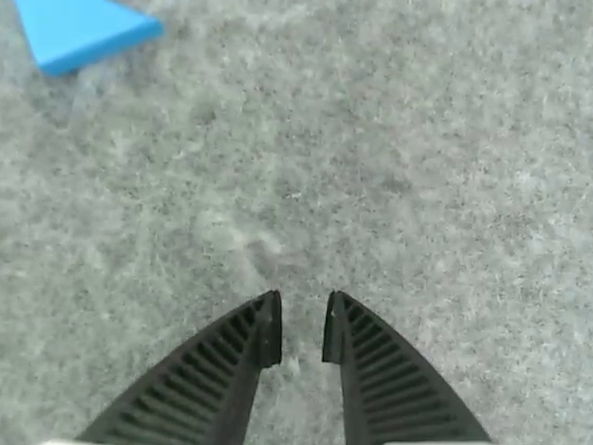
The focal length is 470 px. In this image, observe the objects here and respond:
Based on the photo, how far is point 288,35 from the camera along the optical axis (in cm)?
16.1

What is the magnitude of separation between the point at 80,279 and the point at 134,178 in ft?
0.108

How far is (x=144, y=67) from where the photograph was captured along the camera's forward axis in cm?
14.9

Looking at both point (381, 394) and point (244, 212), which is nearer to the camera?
point (381, 394)

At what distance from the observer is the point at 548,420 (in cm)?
15.9

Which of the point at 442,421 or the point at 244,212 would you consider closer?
the point at 442,421

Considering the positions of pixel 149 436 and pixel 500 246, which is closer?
pixel 149 436

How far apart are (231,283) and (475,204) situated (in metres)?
0.091

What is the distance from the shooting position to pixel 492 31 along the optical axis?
181mm

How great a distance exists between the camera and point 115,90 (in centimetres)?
14.6

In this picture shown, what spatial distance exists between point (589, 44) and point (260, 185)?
5.96 inches

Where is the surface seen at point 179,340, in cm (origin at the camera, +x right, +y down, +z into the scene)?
(-3.4, 3.4, 13.7)

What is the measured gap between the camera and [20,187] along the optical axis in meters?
0.136

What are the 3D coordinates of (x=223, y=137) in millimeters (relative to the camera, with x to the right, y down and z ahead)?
(-23, -27, 151)

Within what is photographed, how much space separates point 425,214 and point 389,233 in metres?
0.015

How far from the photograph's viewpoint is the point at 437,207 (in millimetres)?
163

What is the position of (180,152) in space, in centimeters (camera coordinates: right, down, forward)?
(-3.6, -2.2, 14.7)

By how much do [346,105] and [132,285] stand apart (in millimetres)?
91

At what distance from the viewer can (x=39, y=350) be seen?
130 millimetres

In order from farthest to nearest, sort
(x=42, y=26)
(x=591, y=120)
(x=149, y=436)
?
(x=591, y=120) > (x=42, y=26) > (x=149, y=436)

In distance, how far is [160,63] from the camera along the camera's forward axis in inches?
5.93

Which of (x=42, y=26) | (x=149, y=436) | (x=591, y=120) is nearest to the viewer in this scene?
(x=149, y=436)

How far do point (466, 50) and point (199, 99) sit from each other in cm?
10.2
